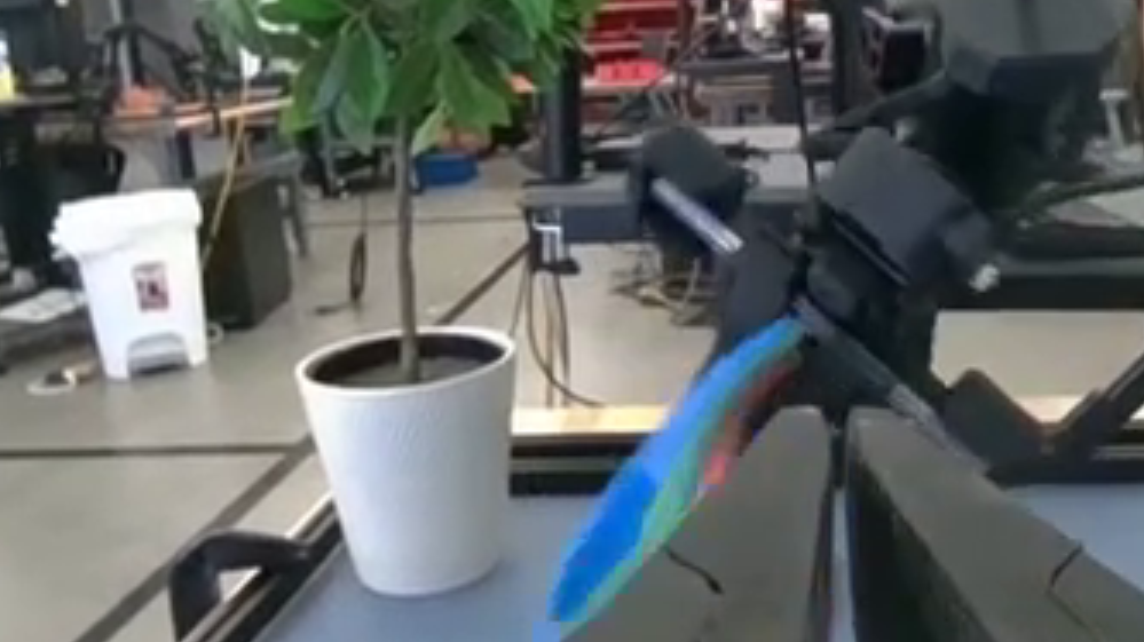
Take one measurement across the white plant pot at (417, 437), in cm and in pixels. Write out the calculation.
Actual span ≈ 10.3 cm
Edges: (329, 470), (507, 455)
Span in the image = √((507 - 329)² + (470 - 455)²) = 179 px
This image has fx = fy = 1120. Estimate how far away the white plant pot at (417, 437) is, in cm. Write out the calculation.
Distance = focal length × actual span / span in the image = 1120 × 10.3 / 179 = 64.4 cm
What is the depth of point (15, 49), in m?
3.923
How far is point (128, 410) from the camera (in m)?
3.493
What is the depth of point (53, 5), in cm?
400.8
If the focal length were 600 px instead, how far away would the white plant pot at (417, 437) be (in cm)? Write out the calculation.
Distance = focal length × actual span / span in the image = 600 × 10.3 / 179 = 34.5 cm
